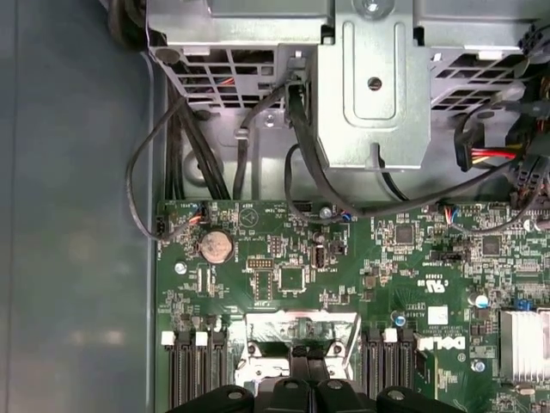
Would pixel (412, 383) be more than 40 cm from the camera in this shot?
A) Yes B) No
B)
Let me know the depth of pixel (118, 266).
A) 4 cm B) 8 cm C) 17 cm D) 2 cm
C)
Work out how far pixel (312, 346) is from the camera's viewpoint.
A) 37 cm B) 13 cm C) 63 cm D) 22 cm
D)
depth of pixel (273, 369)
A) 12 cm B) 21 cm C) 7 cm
B)
